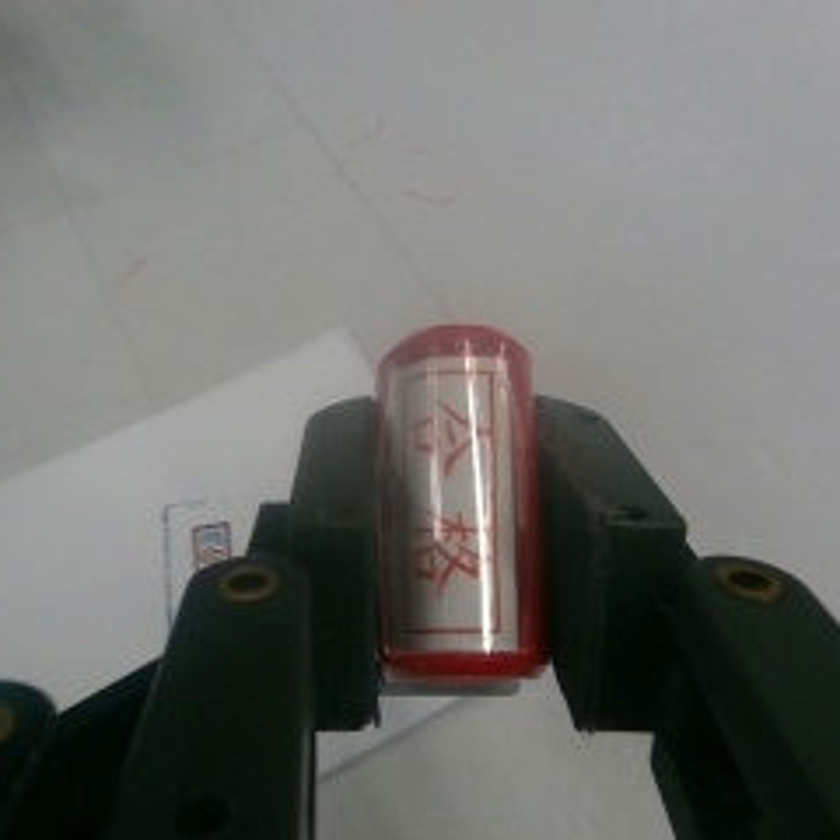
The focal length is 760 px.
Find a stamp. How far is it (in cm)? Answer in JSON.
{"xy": [456, 502], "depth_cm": 9.1}
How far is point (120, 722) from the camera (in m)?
0.067
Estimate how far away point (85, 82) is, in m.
0.302
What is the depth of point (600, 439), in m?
0.094
